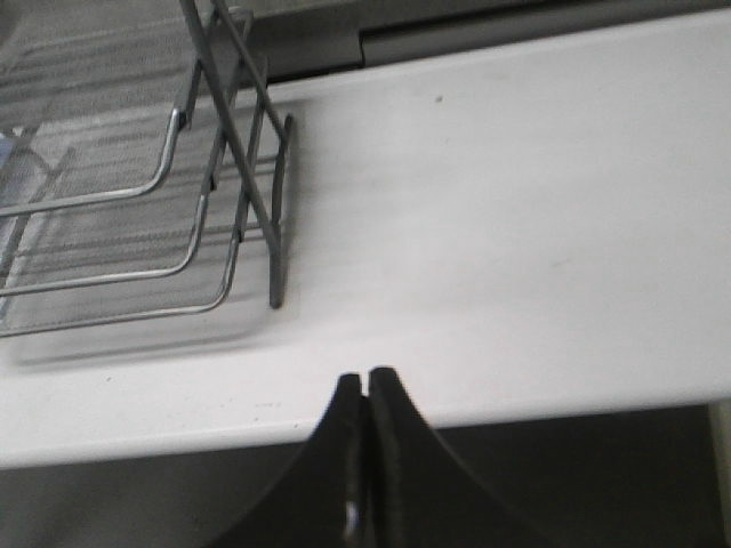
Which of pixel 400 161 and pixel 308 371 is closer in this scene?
pixel 308 371

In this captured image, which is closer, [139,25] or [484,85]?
[139,25]

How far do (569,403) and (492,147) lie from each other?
0.908 ft

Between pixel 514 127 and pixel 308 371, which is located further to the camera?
pixel 514 127

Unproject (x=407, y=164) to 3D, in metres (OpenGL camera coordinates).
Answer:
(0.047, 0.098, -0.577)

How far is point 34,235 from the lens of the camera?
1.943 ft

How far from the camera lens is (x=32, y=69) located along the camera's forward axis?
531 mm

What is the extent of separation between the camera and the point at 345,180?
57.9 cm

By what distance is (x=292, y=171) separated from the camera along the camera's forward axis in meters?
0.602

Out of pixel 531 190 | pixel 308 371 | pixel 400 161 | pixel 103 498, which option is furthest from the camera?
pixel 103 498

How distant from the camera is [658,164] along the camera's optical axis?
51.4 cm

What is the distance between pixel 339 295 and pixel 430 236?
3.89 inches

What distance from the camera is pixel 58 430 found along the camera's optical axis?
45.2 cm

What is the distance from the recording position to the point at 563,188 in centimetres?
51.7

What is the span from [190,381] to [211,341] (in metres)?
0.038

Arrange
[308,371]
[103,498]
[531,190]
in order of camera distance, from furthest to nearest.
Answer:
[103,498] > [531,190] > [308,371]

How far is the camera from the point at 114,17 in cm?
55.8

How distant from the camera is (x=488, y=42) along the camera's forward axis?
0.680 meters

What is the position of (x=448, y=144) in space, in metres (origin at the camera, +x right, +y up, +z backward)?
(0.090, 0.121, -0.585)

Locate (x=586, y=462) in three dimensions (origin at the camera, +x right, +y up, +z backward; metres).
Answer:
(0.421, -0.379, -1.063)

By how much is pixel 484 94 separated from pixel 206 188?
0.361m

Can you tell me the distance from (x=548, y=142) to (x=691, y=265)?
7.20 inches

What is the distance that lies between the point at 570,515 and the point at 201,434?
2.748 ft
